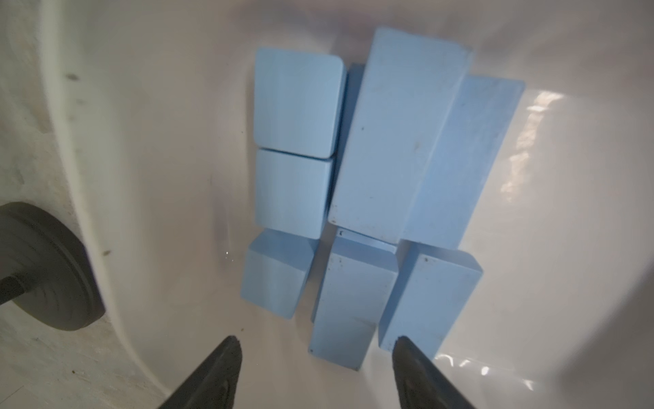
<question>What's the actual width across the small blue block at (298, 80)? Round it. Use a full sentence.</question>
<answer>The breadth of the small blue block at (298, 80) is about 3 centimeters.</answer>
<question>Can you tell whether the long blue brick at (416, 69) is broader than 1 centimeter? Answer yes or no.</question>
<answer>Yes</answer>
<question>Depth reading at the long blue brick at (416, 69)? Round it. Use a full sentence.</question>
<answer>From where the picture was taken, the long blue brick at (416, 69) is about 7 centimeters away.</answer>
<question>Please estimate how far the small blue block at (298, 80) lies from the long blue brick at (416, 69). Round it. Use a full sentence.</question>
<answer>The vector from the small blue block at (298, 80) to the long blue brick at (416, 69) has a length of 4 centimeters.</answer>
